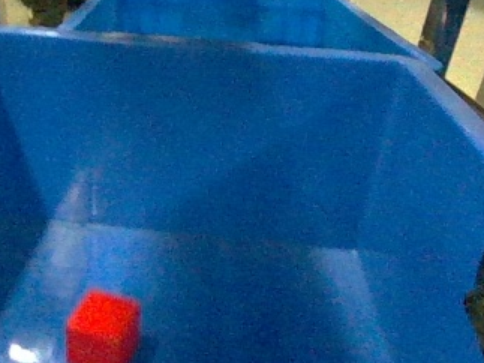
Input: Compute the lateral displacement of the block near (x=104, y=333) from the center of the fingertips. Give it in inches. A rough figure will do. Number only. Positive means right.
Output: -2
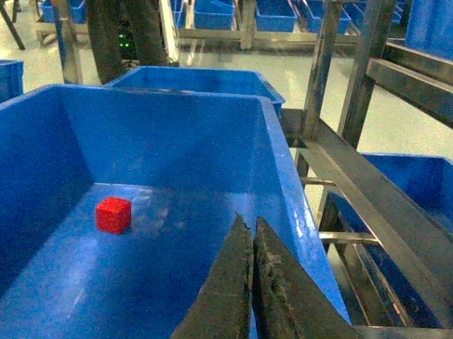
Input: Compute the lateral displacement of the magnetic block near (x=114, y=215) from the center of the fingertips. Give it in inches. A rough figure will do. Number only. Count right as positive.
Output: -6
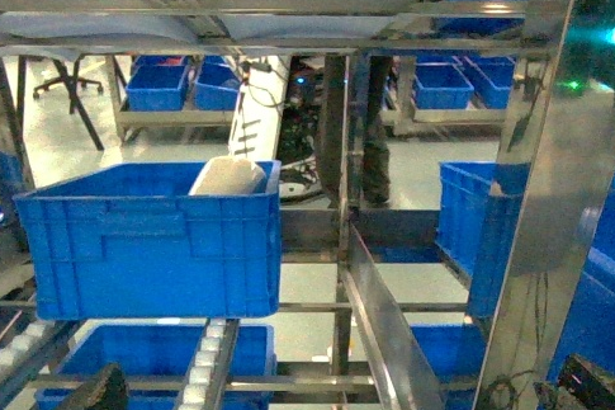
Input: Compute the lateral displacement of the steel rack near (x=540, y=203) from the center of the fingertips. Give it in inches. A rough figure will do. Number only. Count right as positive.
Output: +4
